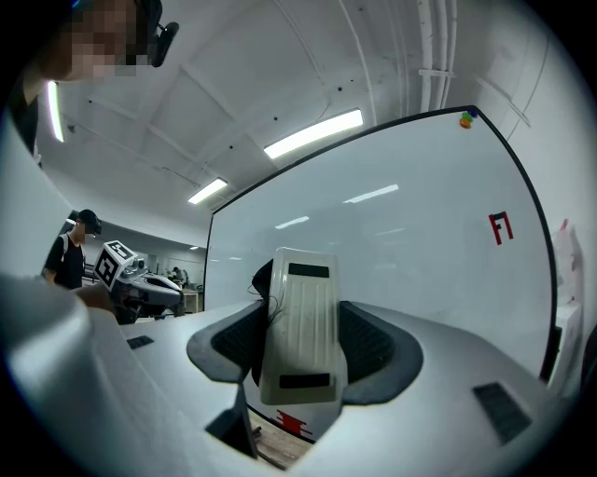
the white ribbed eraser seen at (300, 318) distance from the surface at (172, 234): 206.1 inches.
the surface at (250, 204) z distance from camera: 21.8 inches.
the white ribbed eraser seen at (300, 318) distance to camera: 3.5 inches.
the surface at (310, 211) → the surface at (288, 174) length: 7.2 inches.
